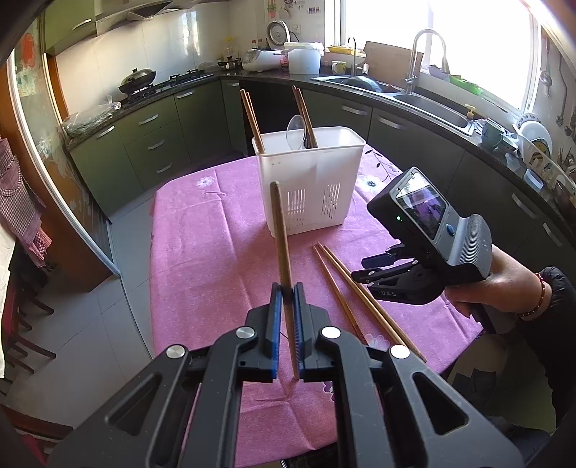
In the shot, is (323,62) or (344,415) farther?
(323,62)

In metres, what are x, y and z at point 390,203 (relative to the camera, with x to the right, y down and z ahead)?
(0.085, -0.026, 0.164)

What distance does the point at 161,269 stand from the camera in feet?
1.074

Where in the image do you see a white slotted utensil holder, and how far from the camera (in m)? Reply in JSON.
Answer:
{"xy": [311, 179], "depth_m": 0.284}

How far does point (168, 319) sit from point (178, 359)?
0.865 ft

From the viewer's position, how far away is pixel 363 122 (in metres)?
0.811

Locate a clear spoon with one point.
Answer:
[296, 126]

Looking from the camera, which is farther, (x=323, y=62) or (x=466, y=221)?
(x=323, y=62)

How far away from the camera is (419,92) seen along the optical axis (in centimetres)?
89.6

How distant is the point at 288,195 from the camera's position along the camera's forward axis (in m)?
0.297

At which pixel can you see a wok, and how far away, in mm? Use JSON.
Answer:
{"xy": [138, 77], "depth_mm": 1016}

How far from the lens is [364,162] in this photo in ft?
1.692

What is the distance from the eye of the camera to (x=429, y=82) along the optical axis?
828mm

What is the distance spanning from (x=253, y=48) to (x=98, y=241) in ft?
6.248

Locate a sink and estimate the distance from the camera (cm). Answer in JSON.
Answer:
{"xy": [428, 104], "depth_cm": 82.9}

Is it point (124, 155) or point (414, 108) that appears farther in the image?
point (124, 155)

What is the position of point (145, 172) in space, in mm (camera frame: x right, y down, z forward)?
(-1102, -498, 1435)

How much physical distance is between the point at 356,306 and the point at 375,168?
36.3 cm

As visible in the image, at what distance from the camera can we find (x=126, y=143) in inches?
46.39

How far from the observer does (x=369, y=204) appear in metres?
0.182

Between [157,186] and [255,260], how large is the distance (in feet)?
5.503
